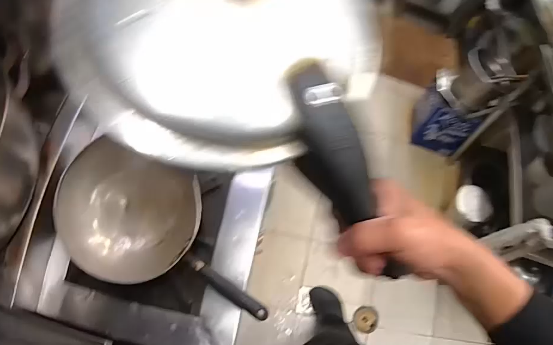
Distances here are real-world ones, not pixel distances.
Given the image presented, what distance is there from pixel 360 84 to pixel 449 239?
0.15 meters

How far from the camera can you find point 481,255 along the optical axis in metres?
0.28

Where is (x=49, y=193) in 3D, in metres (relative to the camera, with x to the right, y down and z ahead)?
(-0.452, 0.019, 0.635)

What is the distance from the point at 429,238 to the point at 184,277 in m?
0.51

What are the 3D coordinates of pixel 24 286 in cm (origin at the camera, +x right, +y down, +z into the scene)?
(-50.5, 19.2, 58.1)

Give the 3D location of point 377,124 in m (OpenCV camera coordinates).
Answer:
(0.442, -0.222, 1.607)

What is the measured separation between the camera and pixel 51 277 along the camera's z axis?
651 millimetres

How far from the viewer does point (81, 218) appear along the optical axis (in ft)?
2.24

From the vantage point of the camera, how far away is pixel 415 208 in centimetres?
29.0

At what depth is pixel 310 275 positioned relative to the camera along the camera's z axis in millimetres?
1438

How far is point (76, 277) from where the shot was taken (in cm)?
66.6

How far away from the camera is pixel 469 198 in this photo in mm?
1381

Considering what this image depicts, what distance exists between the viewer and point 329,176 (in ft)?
0.94

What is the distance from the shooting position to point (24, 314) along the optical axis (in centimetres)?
62.1
